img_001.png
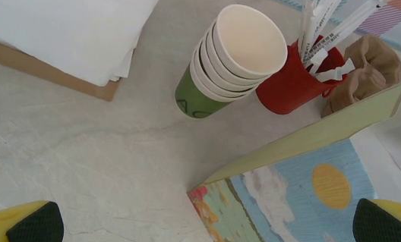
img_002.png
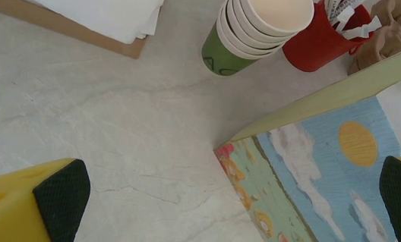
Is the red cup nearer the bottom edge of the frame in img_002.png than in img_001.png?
no
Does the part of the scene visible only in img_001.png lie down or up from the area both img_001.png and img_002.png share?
up
